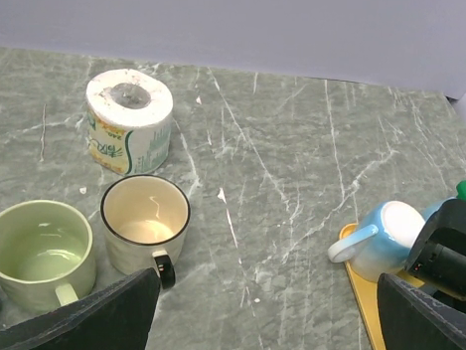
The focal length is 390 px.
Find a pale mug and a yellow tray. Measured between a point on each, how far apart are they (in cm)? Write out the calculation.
Pale mug: pixel (377, 249), depth ~ 49.8 cm
Yellow tray: pixel (364, 288), depth ~ 53.8 cm
Gap in the image plane ~ 5.7 cm
Depth gap = 53.8 - 49.8 = 4.0 cm
Distance = sqrt(gap in the image plane**2 + depth gap**2) = sqrt(5.7**2 + 4.0**2) = 7.0 cm
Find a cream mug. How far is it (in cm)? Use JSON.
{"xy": [145, 209], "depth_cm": 45.8}
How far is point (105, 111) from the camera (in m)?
0.443
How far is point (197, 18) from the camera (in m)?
0.622
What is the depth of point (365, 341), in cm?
49.7
